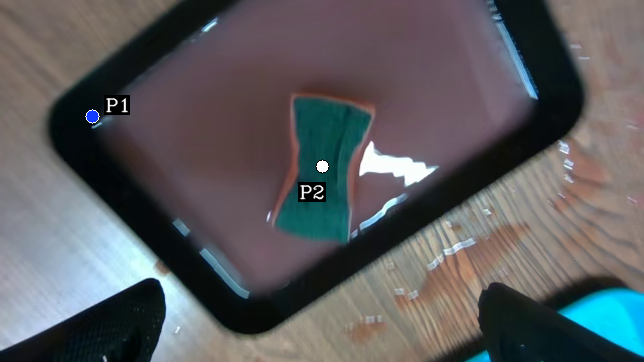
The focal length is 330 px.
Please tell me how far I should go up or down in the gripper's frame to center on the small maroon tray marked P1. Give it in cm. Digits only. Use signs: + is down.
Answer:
-2.1
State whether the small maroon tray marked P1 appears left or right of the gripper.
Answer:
left
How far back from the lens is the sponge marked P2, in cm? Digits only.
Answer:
22.5
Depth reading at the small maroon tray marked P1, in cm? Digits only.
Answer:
19.9
